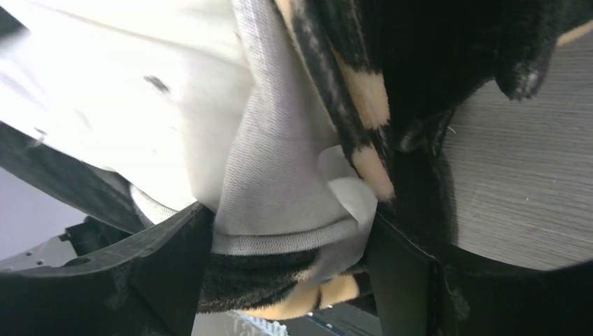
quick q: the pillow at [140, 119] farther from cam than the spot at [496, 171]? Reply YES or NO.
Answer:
NO
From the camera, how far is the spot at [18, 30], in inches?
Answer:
It's about 4.5in away.
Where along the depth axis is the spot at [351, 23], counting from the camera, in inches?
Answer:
The camera is 3.6in from the spot at [351, 23].
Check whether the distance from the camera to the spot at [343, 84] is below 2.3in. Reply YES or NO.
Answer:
NO
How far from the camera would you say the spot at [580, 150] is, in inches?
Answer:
7.4in, roughly.
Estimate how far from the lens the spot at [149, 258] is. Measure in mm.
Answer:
Looks like 82mm.
